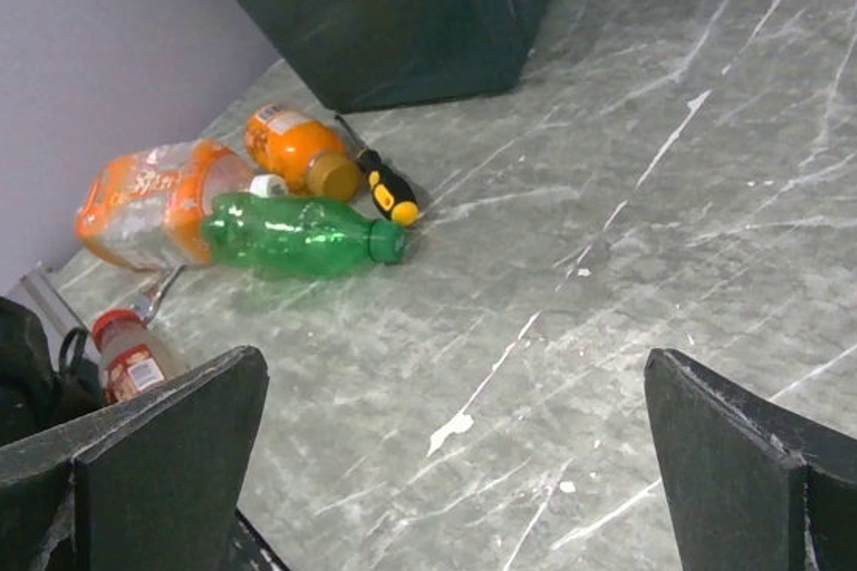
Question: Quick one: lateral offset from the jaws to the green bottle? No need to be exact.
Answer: 13 cm to the left

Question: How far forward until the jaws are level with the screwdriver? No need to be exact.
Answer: 31 cm

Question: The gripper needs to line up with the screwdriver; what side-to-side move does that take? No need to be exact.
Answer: 7 cm to the left

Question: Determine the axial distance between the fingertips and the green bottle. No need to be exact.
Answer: 27 cm

